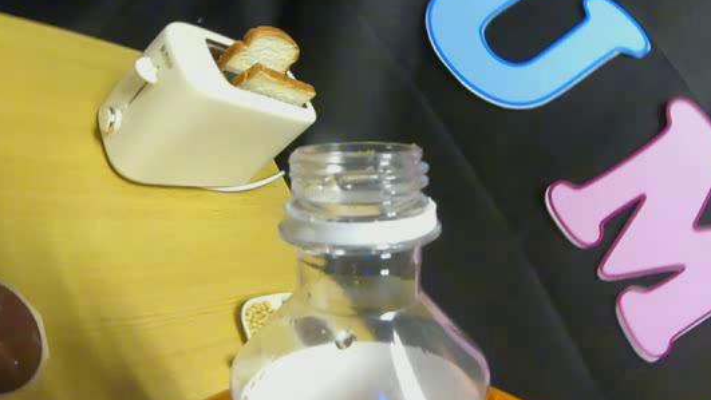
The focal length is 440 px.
In camera coordinates, the surface at (x=279, y=264) has a depth of 0.554 m.
When the surface at (x=441, y=181) and the uncapped bottle at (x=359, y=375) are compared by distance to the camera, the closer is the uncapped bottle at (x=359, y=375).
The camera is separated from the surface at (x=335, y=169) by 0.088 m.
The camera is separated from the surface at (x=529, y=165) by 0.607 m.
